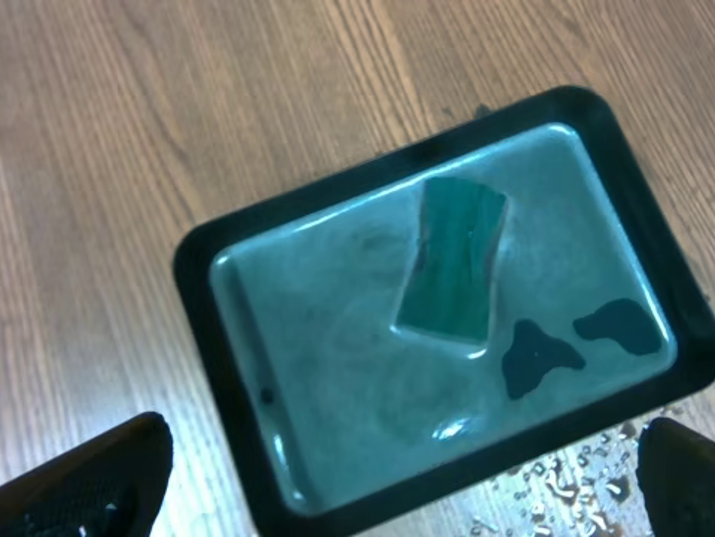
Between point 629,410 and point 636,93, the greater distance from the camera belongs to point 636,93.
Checking point 472,27 against point 206,230, the one with less depth is point 206,230.
The scene depth at point 346,451 is 289 millimeters.
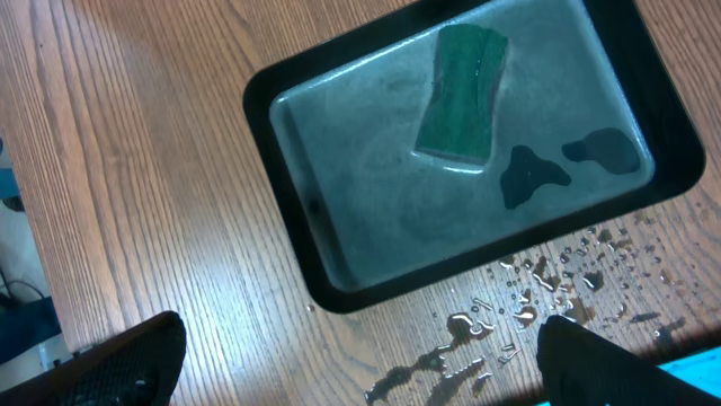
Between point 610,71 and point 177,60, the greater distance from the camera belongs to point 177,60.
The scene depth at point 19,25 is 346 millimeters.
